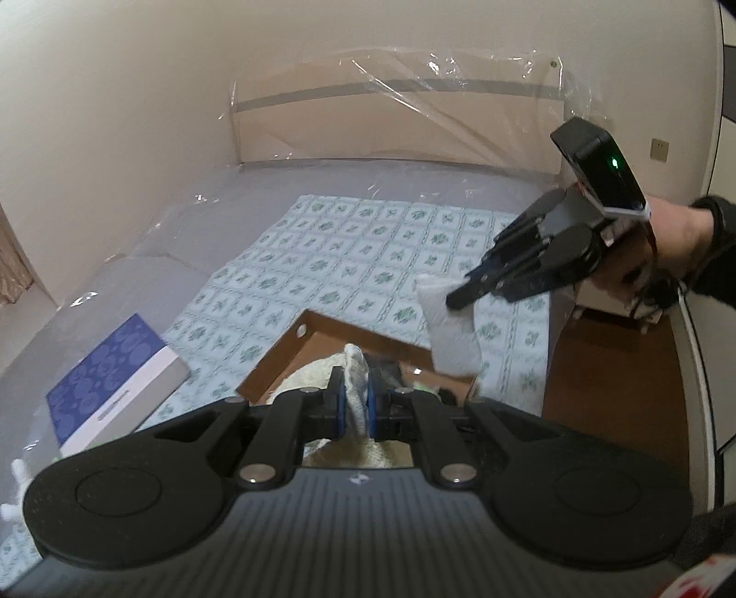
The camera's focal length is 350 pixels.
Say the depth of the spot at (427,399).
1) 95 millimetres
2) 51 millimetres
1) 95 millimetres

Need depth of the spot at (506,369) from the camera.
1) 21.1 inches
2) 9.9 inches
1) 21.1 inches

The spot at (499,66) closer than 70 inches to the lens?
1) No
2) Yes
2) Yes

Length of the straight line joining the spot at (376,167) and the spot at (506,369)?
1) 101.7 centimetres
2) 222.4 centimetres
1) 101.7 centimetres

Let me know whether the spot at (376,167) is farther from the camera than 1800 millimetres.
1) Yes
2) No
2) No

